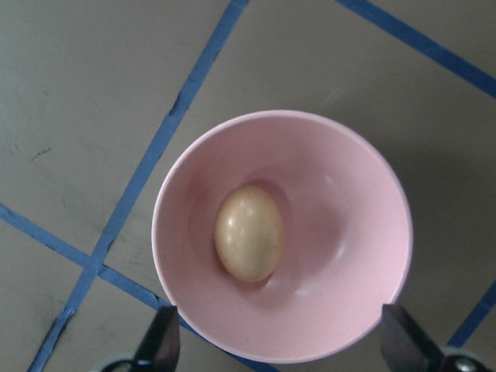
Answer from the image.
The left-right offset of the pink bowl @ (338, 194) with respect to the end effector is 4.2 centimetres right.
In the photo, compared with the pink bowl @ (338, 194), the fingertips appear lower.
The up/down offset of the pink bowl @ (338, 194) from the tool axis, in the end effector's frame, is 4.7 centimetres up.
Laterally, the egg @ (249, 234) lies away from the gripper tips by 1.3 centimetres left.
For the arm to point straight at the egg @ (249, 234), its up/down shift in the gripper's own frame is 2.5 centimetres up.
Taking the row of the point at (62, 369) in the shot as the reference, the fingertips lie above it.
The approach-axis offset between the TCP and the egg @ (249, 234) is 5.0 centimetres.
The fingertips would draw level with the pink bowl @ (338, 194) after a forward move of 6.5 centimetres.
